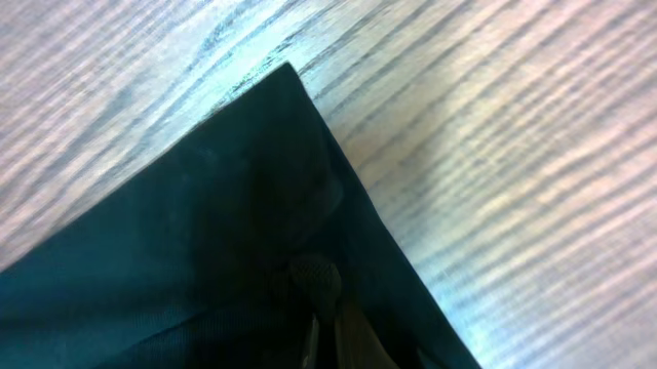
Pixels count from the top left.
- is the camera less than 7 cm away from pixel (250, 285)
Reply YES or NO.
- NO
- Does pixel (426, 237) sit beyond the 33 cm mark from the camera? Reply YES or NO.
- NO
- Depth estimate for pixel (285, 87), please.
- 12.5 cm
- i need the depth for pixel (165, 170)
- 12.7 cm
